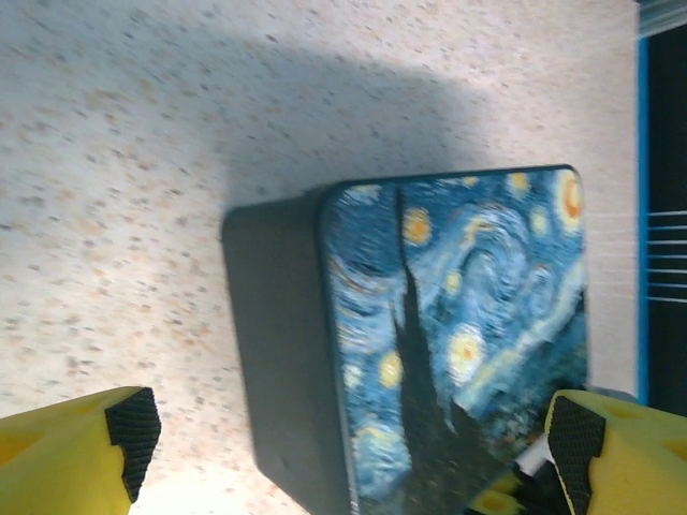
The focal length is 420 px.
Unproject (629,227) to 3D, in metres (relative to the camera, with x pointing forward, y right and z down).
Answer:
(0.490, 0.339, -0.034)

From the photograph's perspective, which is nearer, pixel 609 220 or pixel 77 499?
pixel 77 499

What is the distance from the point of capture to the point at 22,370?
0.133m

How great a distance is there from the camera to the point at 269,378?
162mm

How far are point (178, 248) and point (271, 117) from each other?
7.2 cm

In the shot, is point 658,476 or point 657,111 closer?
point 658,476

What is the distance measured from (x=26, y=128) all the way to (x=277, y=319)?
0.102 metres

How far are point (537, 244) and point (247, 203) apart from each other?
13.5cm

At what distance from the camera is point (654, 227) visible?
0.550 metres

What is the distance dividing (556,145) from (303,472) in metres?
0.347

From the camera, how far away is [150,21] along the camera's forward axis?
156 mm

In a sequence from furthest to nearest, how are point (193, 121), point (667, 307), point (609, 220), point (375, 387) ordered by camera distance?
point (667, 307)
point (609, 220)
point (193, 121)
point (375, 387)

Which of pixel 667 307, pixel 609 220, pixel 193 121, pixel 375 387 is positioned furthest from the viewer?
pixel 667 307

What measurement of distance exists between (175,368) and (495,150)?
0.259 m

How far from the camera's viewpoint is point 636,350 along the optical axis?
20.01 inches

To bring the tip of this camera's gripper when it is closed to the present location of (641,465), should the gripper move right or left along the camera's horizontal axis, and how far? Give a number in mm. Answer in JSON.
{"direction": "right", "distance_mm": 45}

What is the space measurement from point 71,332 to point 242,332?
2.38 inches

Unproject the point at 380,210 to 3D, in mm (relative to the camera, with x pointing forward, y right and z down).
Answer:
(135, 12, -15)

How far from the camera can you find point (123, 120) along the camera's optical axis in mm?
151

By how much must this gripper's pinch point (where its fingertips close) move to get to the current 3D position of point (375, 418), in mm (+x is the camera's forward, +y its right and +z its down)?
(43, 9, 18)

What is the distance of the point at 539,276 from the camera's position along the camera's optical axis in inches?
7.75

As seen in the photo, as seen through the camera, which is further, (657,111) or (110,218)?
(657,111)

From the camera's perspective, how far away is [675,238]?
1.746 ft

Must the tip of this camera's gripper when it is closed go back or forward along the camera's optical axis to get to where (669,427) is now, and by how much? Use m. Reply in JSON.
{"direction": "back", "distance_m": 0.022}

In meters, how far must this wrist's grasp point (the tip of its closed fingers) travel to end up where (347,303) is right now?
0.041

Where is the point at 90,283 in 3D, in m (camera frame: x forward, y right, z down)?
(0.145, -0.088, 0.009)

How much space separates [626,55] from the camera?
47.9cm
